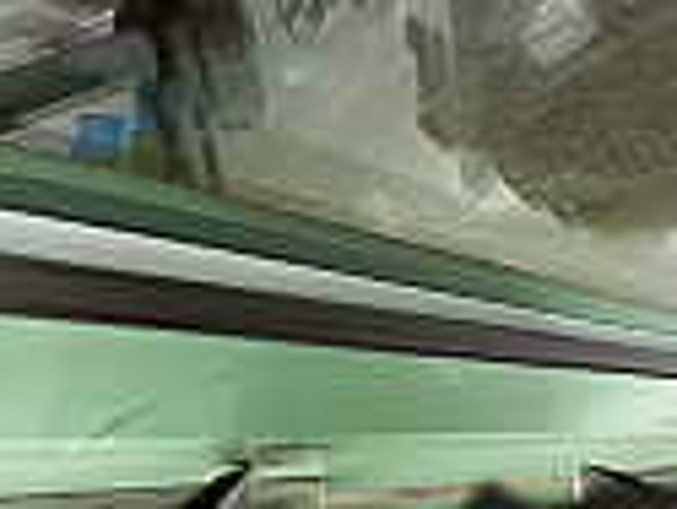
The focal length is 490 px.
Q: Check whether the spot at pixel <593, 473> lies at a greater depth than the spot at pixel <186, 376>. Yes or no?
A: No.
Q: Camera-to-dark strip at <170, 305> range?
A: 14 centimeters.
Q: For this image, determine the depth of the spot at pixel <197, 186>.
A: 15 centimeters.
